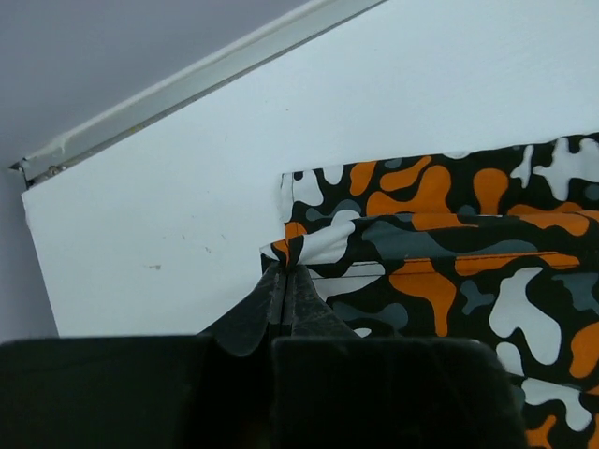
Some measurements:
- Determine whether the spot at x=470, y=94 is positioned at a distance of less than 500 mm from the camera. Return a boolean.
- True
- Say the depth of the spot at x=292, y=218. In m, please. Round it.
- About 0.31 m.
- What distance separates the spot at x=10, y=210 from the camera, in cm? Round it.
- 40 cm.
